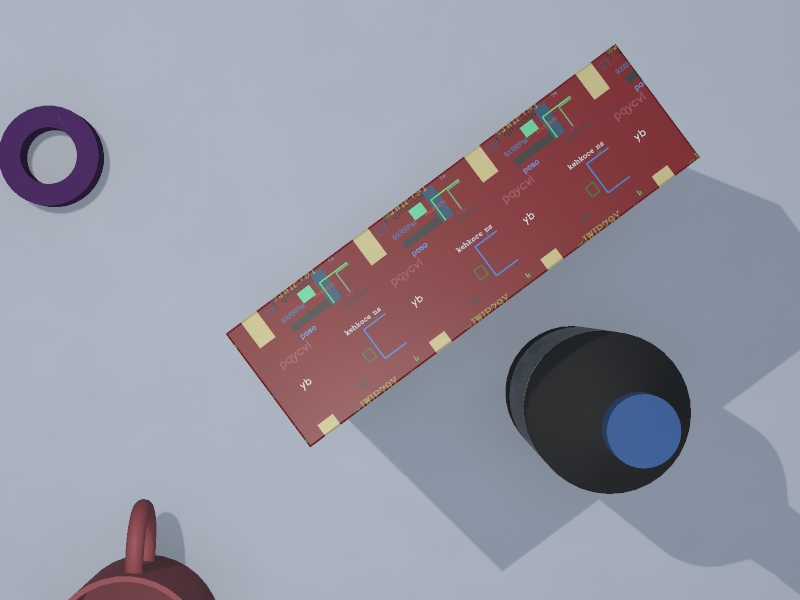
From the camera's point of view, is point (398, 208) more than 300 millimeters away? (yes/no) Yes.
what is distance of point (16, 141) to the camera
Report lengths in mm. It's roughly 993 millimeters from the lens.
How far from the camera would you say point (612, 315) is? Report lengths in mm. Estimated at 1012 millimeters.
